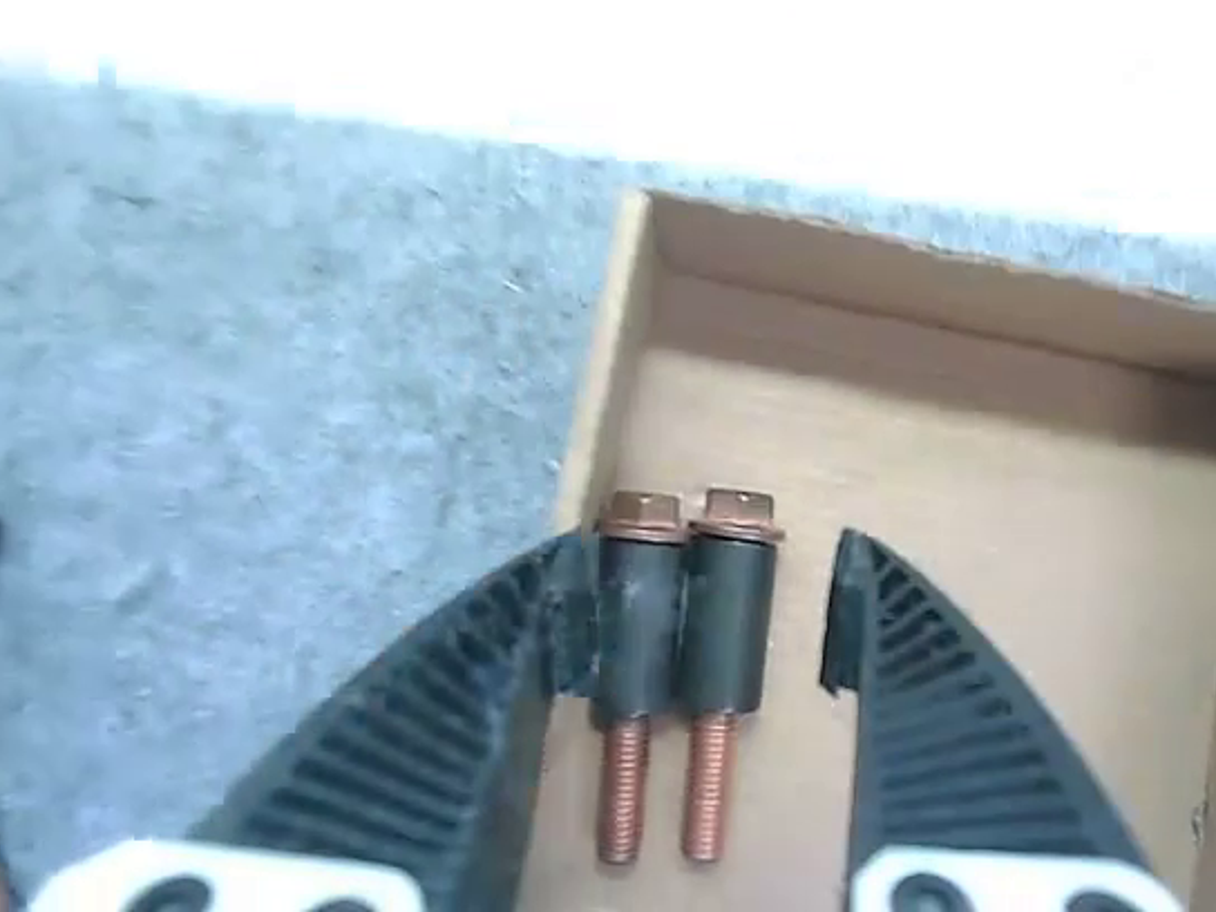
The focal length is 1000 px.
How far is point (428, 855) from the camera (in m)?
0.08
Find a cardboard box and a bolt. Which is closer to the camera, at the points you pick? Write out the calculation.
Cardboard box: at (1127, 475), depth: about 22.7 cm
Bolt: at (734, 537), depth: about 20.4 cm
Comparison: 20.4 < 22.7
Closer to the camera: bolt
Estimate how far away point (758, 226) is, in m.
0.19
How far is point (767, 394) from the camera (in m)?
0.23
